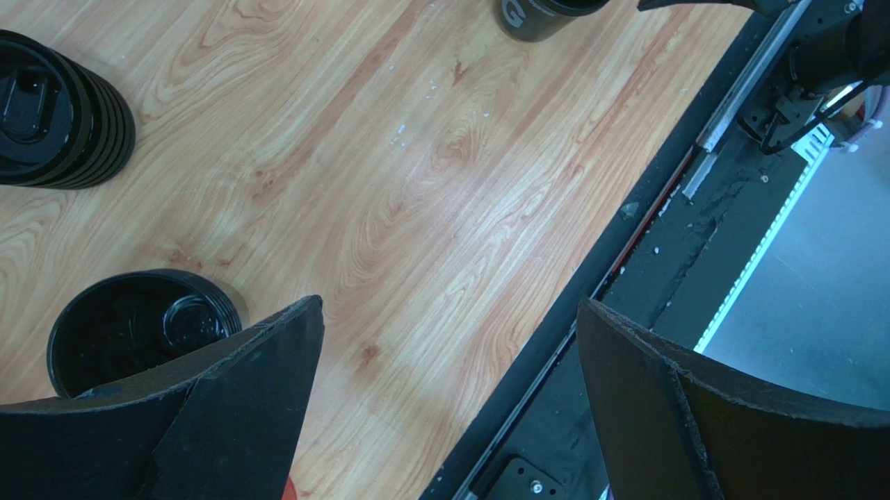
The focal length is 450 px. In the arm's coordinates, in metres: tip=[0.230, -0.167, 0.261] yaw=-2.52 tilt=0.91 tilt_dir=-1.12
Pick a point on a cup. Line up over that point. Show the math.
Cup: pixel (526, 30)
Going straight down, the gripper lands at: (391, 280)
Gap right in the image: about 0.114 m
Gap up in the image: about 0.222 m
Image right, in the arm's axes = (cos(yaw), sin(yaw)) = (cos(-2.52), sin(-2.52)) = (-0.813, -0.582)
Image up, in the arm's axes = (-sin(yaw), cos(yaw)) = (0.582, -0.813)
Move = gap right * image right + gap up * image up = 0.114 * (-0.813, -0.582) + 0.222 * (0.582, -0.813) = (0.037, -0.247) m
Goal = tip + move = (0.230, -0.167) + (0.037, -0.247) = (0.267, -0.414) m
Distance to move = sqrt(0.037^2 + (-0.247)^2) = 0.250 m
Lined up already (within 0.02 m)? 0.250 >= 0.02, so no
